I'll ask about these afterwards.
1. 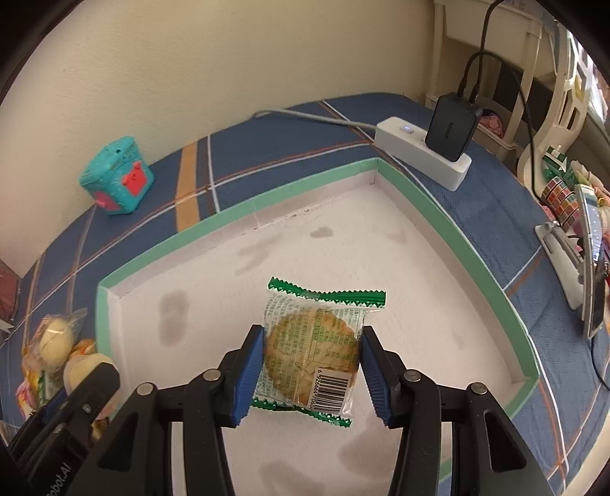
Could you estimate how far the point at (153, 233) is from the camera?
about 0.214 m

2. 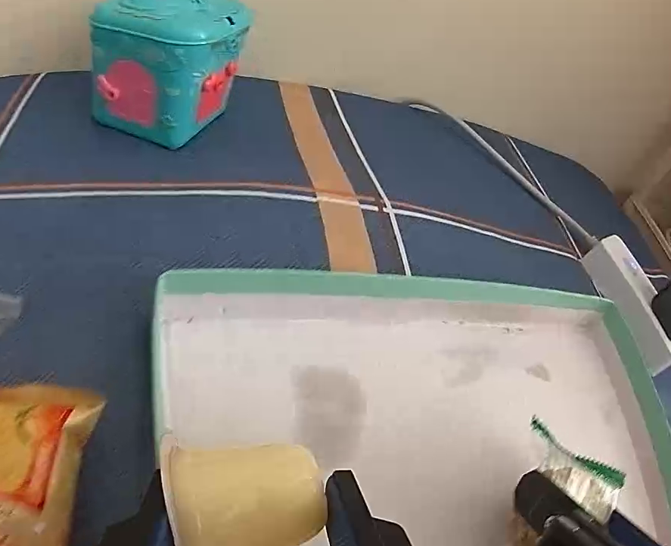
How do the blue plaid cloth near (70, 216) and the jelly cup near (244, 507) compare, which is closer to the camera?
the jelly cup

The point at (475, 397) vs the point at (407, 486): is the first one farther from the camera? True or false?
true

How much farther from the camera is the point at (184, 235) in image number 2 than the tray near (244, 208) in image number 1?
0.035 m

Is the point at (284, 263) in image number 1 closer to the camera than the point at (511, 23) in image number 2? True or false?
true

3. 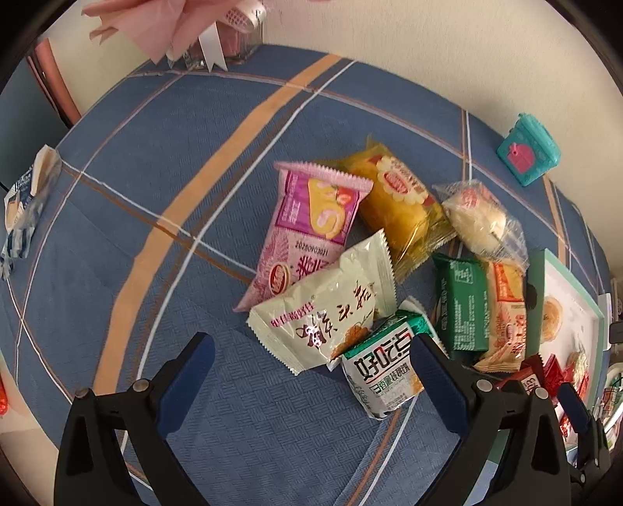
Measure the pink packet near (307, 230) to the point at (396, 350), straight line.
about 0.088 m

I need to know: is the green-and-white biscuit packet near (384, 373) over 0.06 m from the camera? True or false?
true

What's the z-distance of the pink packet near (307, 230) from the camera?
about 0.131 m

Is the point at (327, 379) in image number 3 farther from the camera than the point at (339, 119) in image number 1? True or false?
false

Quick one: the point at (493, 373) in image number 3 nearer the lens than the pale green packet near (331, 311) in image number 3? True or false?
false

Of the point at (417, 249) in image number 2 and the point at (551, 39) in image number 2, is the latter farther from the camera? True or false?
true

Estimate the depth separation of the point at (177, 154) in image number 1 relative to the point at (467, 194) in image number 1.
about 0.098 m

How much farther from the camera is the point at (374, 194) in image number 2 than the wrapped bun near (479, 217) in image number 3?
0.153 m

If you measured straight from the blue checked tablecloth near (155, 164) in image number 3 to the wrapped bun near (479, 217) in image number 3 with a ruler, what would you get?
about 0.291 m

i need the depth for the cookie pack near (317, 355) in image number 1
about 0.110 m

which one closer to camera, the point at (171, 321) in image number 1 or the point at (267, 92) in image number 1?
the point at (171, 321) in image number 1

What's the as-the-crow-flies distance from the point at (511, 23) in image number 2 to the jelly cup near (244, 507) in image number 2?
about 0.442 m

